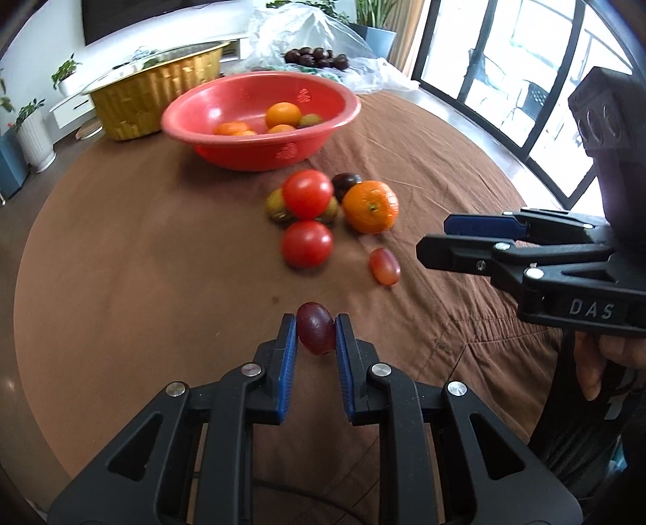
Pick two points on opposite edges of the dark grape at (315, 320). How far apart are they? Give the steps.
Real size ≈ 2.7 cm
Edges: (315, 302), (317, 355)
Size in pixels = √((317 − 315)² + (355 − 302)²) = 53 px
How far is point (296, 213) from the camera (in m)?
0.16
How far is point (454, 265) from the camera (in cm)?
11.3
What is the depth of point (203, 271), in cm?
16.1
